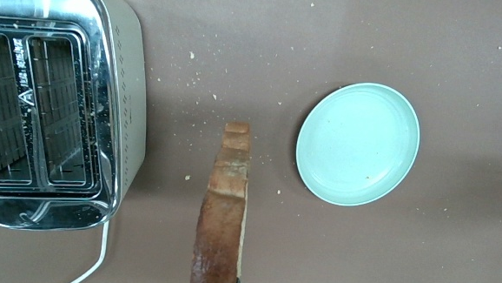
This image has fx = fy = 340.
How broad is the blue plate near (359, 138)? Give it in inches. 7.9 in.
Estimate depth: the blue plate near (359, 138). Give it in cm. 53.5 cm.
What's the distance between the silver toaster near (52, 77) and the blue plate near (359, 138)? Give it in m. 0.431 m.
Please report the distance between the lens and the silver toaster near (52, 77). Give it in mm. 320 mm.
